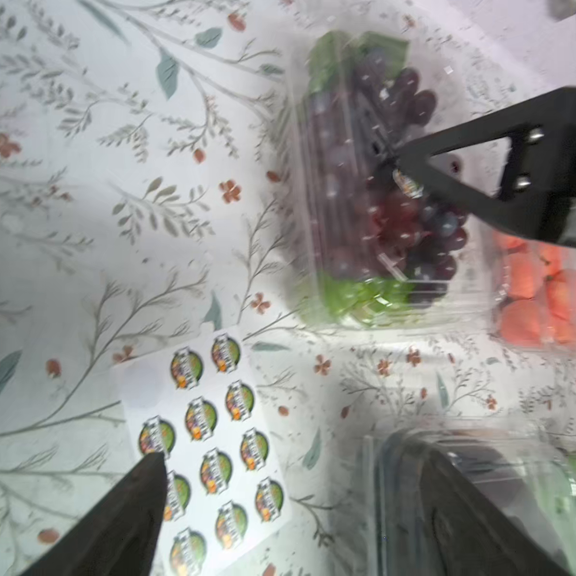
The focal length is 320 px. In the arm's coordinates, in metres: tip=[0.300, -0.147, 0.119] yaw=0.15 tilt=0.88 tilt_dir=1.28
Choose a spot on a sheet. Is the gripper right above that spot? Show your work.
Sheet: at (212, 439)
Going straight down, the gripper lands at: (215, 430)
Offset right in the image ≈ -0.001 m
Offset up in the image ≈ -0.005 m
Image right, in the arm's axes = (cos(yaw), sin(yaw)) = (cos(0.15), sin(0.15)) = (0.989, 0.149)
Image up, in the arm's axes = (-sin(yaw), cos(yaw)) = (-0.149, 0.989)
Move = offset right × image right + offset up × image up = -0.001 × (0.989, 0.149) + (-0.005) × (-0.149, 0.989) = (0.000, -0.005) m
New position = tip + move = (0.300, -0.147) + (0.000, -0.005) = (0.300, -0.152) m
Distance to move = √(0.000² + (-0.005)²) = 0.005 m
Lined up (within 0.02 m)? 0.005 < 0.02, so yes
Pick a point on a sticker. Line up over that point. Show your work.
Sticker: at (408, 182)
Going straight down, the gripper lands at: (215, 430)
Offset right in the image ≈ 0.088 m
Offset up in the image ≈ 0.133 m
Image right, in the arm's axes = (cos(yaw), sin(yaw)) = (cos(0.15), sin(0.15)) = (0.989, 0.149)
Image up, in the arm's axes = (-sin(yaw), cos(yaw)) = (-0.149, 0.989)
Move = offset right × image right + offset up × image up = 0.088 × (0.989, 0.149) + 0.133 × (-0.149, 0.989) = (0.067, 0.145) m
New position = tip + move = (0.300, -0.147) + (0.067, 0.145) = (0.367, -0.002) m
Distance to move = √(0.067² + 0.145²) = 0.160 m
Already lined up (within 0.02 m)? 0.160 ≥ 0.02, so no
